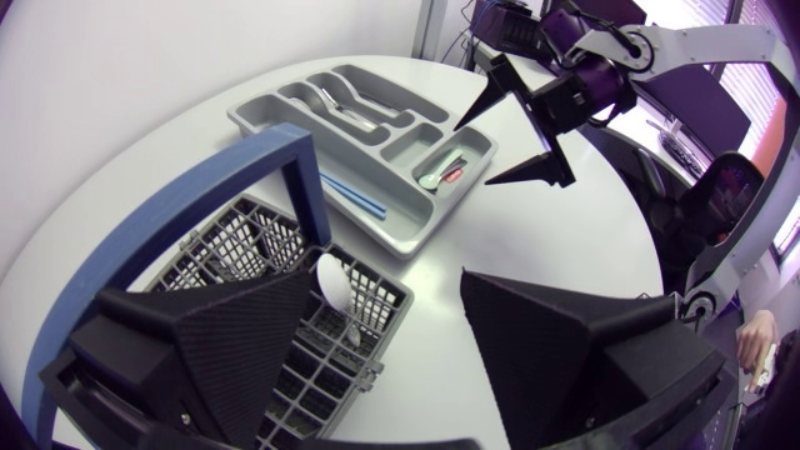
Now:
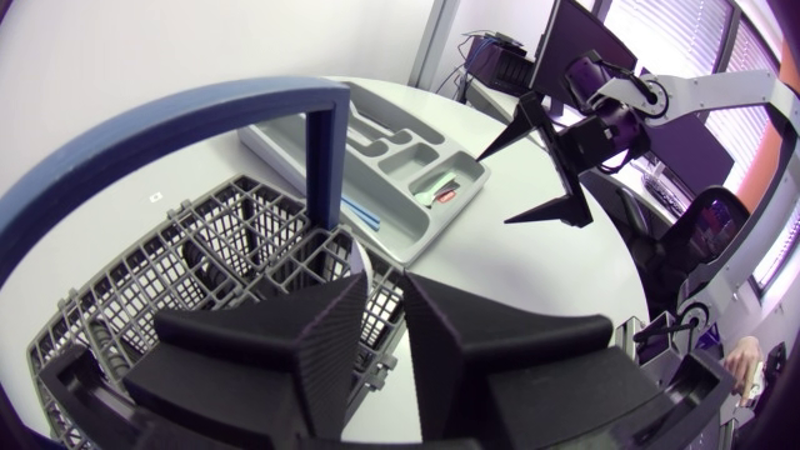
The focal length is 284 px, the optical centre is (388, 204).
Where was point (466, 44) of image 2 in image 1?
[470, 7]
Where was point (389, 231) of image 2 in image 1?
[396, 219]
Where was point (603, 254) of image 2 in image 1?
[616, 222]
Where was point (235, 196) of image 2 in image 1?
[238, 218]
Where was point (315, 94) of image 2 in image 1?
[273, 155]
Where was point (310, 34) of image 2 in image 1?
[305, 19]
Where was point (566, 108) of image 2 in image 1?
hidden
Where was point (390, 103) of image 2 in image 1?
[391, 82]
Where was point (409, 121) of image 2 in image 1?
[411, 100]
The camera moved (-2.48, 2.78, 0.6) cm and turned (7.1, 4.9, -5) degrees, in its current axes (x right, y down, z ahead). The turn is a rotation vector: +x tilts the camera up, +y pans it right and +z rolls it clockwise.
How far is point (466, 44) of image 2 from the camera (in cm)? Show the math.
Match in image 1: (470, 7)
Lens distortion: too large to triangulate
Estimated depth ~ 130.7 cm
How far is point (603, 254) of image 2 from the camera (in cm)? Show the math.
Match in image 1: (616, 222)
Lens distortion: too large to triangulate
Estimated depth ~ 43.0 cm
